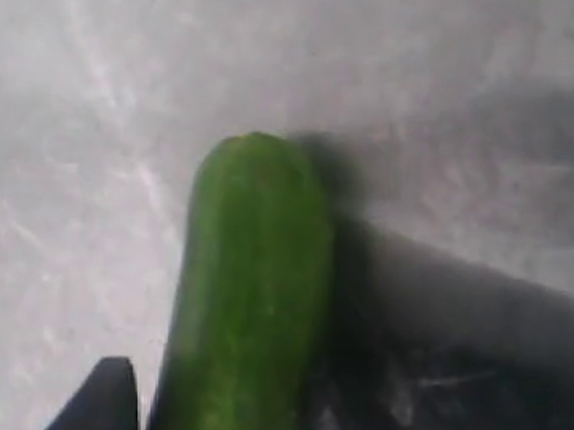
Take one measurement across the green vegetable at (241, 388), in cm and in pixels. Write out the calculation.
True span ≈ 2.0 cm
Edge pixels: (161, 373), (304, 400)
Span in pixels = √((304 − 161)² + (400 − 373)²) = 146 px
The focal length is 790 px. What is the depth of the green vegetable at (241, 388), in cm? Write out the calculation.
Depth = focal length × true span / span in pixels = 790 × 2.0 / 146 = 10.8 cm
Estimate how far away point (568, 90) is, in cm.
10.5
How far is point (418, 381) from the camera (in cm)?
11.6
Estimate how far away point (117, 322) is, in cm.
14.5
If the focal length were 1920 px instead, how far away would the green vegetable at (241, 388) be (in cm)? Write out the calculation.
Depth = focal length × true span / span in pixels = 1920 × 2.0 / 146 = 26.3 cm
